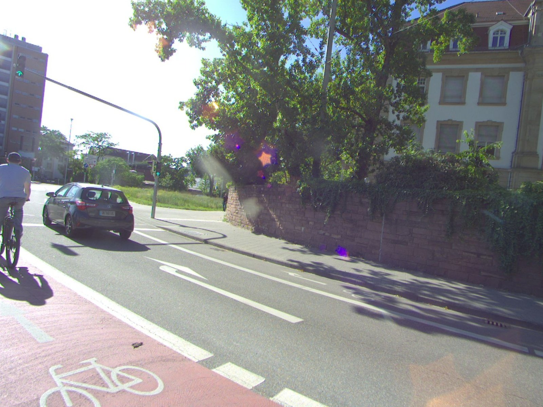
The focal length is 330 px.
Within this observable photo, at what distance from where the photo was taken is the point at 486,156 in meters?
11.0

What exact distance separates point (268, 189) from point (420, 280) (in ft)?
29.8

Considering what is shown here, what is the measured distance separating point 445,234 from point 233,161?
12.1 metres

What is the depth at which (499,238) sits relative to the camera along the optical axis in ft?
28.2

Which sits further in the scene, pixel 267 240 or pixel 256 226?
pixel 256 226

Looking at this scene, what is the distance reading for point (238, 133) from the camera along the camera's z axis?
57.7 feet

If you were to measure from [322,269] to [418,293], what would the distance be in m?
2.59

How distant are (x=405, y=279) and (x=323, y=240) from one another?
14.6ft

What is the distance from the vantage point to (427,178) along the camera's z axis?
10494 mm

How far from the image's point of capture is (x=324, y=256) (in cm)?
1136

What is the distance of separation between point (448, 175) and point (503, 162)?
21.2 metres

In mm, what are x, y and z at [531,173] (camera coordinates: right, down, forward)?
(20194, -2230, 24970)

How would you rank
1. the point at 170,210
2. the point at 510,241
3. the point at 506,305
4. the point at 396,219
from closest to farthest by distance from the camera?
the point at 506,305, the point at 510,241, the point at 396,219, the point at 170,210

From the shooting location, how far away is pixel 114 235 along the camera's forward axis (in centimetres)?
1137

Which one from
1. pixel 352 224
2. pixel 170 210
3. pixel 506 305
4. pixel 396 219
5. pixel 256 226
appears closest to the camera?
pixel 506 305

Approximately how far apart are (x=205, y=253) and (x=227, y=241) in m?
2.94

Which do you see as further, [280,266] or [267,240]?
[267,240]

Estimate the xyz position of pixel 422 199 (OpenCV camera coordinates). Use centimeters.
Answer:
(467, -11, 1013)

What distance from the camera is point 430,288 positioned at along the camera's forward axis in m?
8.00

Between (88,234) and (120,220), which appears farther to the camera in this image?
(88,234)

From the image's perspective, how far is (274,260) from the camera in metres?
9.91

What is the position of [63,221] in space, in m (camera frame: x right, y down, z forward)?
(-5.90, 0.51, 9.85)

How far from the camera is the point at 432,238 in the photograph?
9886 millimetres
